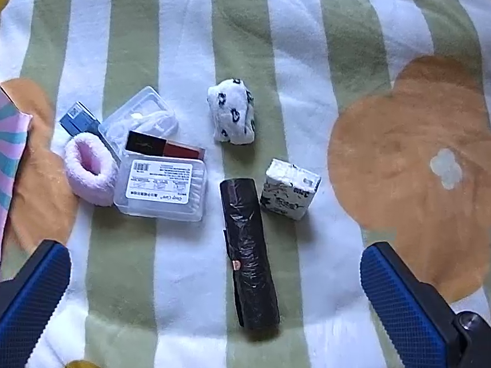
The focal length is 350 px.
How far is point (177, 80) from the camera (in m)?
0.412
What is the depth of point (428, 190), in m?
0.325
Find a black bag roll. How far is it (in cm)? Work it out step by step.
Position in the image: (245, 244)
Opposite edges: (228, 257), (266, 251)
Size in the image = sqrt((266 - 228)**2 + (257 - 251)**2) = 38 px
Real size ~ 3.6 cm
Distance from the camera = focal length * real size / size in the image = 350 * 3.6 / 38 = 33.2 cm
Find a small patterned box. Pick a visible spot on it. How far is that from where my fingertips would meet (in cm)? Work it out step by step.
Where the fingertips would meet: pixel (215, 241), depth ~ 12.9 cm
Small patterned box: pixel (290, 188), depth ~ 30.2 cm
Forward = object depth - fingertip depth = 30.2 - 12.9 = 17.3 cm
Right of the fingertips ~ 6.7 cm
Down from the fingertips ~ 0.1 cm
Straight-line distance = sqrt(forward**2 + right**2 + down**2) = sqrt(17.3**2 + 6.7**2 + 0.1**2) = 18.6 cm
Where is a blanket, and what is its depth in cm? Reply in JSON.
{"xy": [407, 63], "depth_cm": 37.0}
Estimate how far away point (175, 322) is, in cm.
30.8
